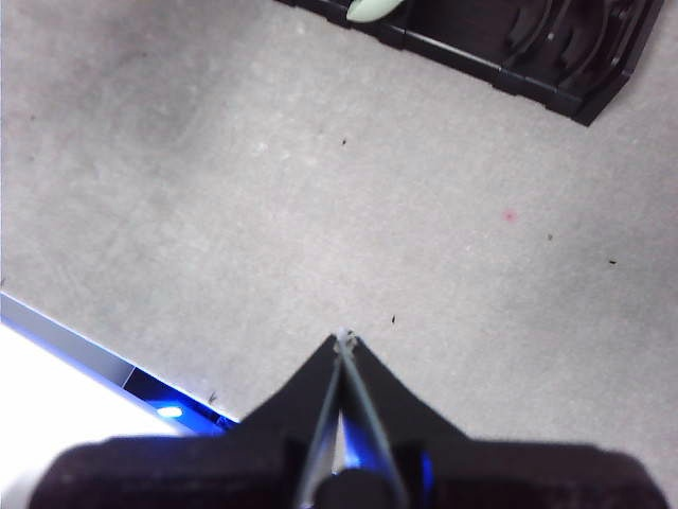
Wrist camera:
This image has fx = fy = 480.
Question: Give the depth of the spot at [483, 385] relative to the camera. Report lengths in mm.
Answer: 386 millimetres

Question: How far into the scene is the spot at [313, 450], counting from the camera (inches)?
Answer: 3.2 inches

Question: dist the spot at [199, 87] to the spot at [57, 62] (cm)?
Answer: 14.7 centimetres

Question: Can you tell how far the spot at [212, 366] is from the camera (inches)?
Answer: 15.8 inches

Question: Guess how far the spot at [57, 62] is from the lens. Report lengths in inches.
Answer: 18.4 inches

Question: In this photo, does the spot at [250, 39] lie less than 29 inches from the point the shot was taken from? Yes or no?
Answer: Yes

